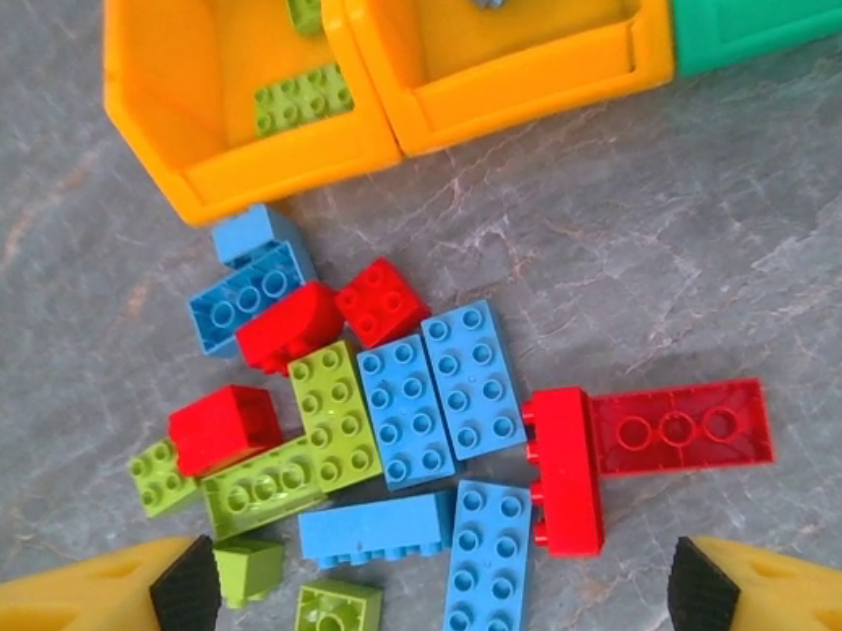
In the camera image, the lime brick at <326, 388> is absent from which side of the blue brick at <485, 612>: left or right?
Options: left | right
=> right
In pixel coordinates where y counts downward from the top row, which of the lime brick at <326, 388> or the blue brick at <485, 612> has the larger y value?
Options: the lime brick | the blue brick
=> the blue brick
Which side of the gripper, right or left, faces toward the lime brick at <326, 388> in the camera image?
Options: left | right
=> left
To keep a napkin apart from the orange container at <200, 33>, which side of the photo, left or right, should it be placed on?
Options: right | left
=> right
